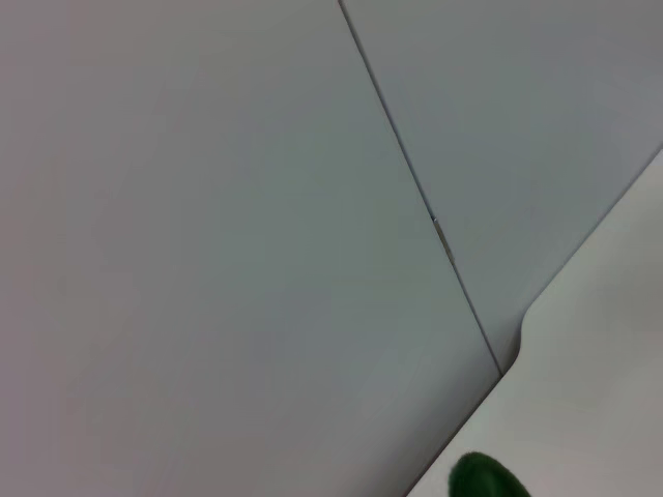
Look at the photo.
What is the distance between the camera and the point at 546,166? A rough figure will do. Spell it out.

Twenty-one inches.

Which is the more distant of the point at 394,169 and the point at 55,383?

The point at 394,169.

If you measured straight from the point at 117,359 to the point at 501,245 with a ruler, what would you get? A rough figure will do. Spell it out.

Twelve inches.

Quick sanity check: the point at 373,52 more than 20 inches out from the camera? (yes/no)

No.

I need the actual distance from the point at 546,166 to the point at 373,52, not the on-screen one. A rough figure will do. Spell it out.

Eight inches.

